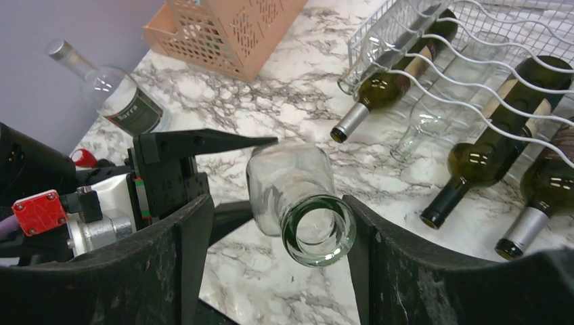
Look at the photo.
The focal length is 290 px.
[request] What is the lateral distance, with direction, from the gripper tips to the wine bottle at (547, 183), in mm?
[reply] right 329 mm
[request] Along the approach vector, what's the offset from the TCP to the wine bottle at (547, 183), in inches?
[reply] 5.3 in
